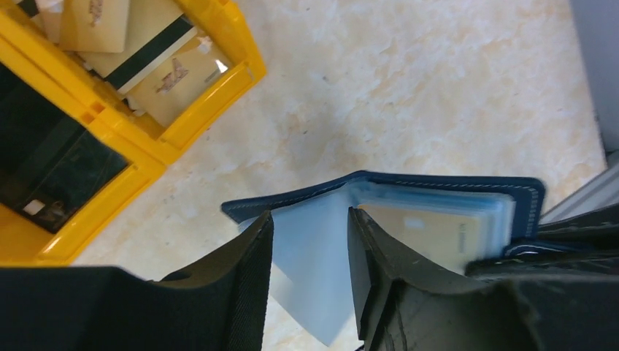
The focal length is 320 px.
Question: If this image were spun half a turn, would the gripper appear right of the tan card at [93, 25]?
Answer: no

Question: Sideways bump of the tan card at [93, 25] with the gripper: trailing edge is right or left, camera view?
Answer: right

